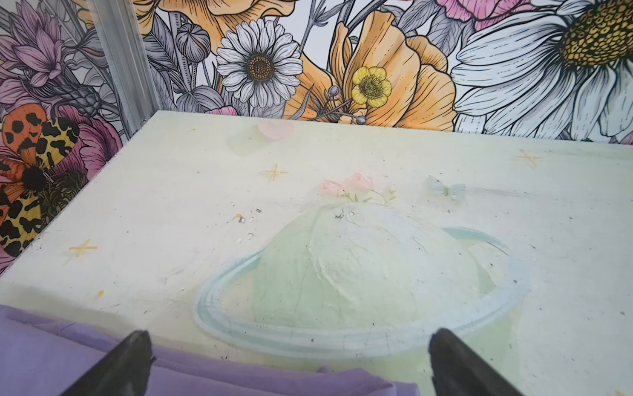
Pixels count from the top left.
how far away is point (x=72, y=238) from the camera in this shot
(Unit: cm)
It's roughly 24.2 centimeters from the lens.
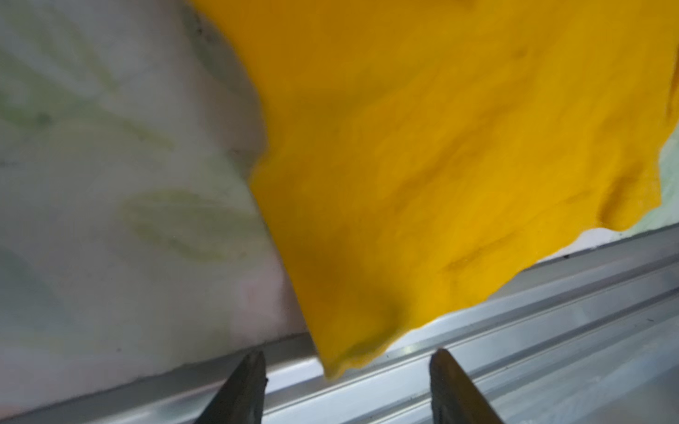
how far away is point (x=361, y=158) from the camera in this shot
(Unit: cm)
It's roughly 8.4 centimeters from the lens.
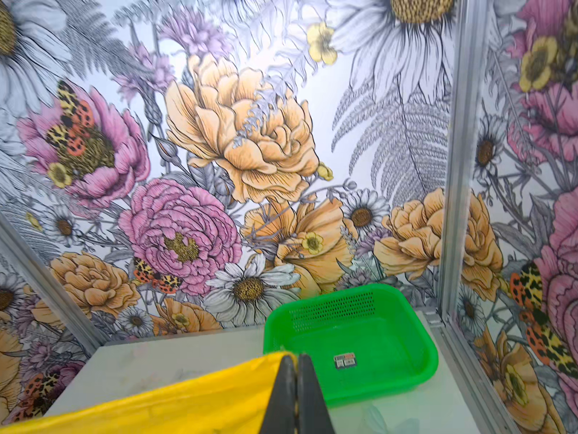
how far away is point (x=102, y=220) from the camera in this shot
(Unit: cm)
It's roughly 69.5 centimeters from the lens.
